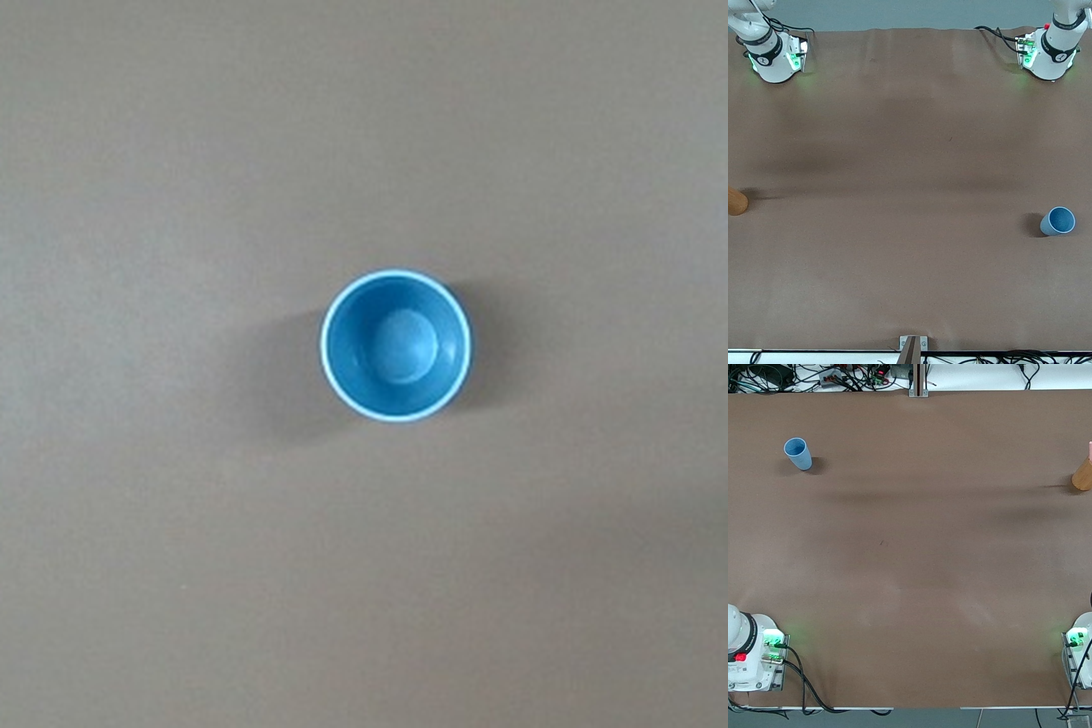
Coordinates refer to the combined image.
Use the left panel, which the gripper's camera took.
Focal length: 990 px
Operator: How wide should I open the fingers to get around the blue cup at x=399, y=346?
(A) 27.4 centimeters
(B) 15.2 centimeters
(C) 8.5 centimeters
Robot: C
Operator: From where this photo was taken, how far away is the blue cup at x=399, y=346?
(A) 82.2 centimeters
(B) 58.7 centimeters
(C) 41.9 centimeters
(D) 29.9 centimeters
Robot: B
